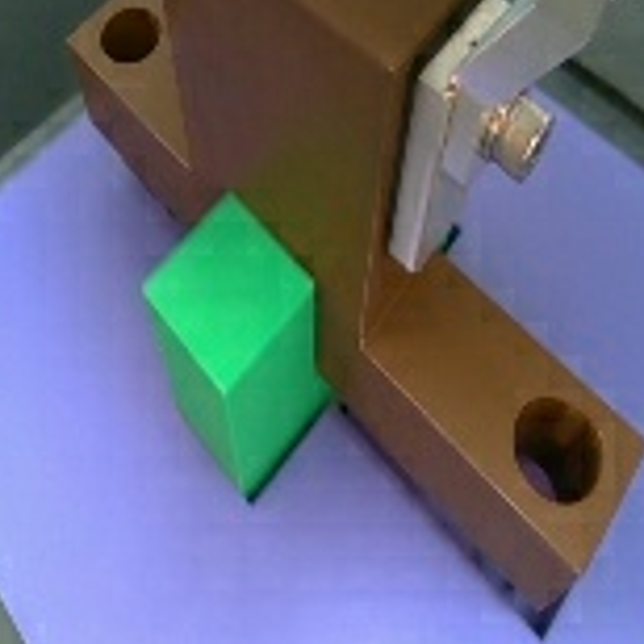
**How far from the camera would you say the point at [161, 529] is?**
18.6 centimeters

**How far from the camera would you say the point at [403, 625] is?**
18.1 centimeters

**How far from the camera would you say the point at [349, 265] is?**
14.0 centimeters

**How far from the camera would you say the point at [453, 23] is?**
10.6 centimeters

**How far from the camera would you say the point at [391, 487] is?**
19.5 centimeters

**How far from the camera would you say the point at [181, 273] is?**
15.6 centimeters

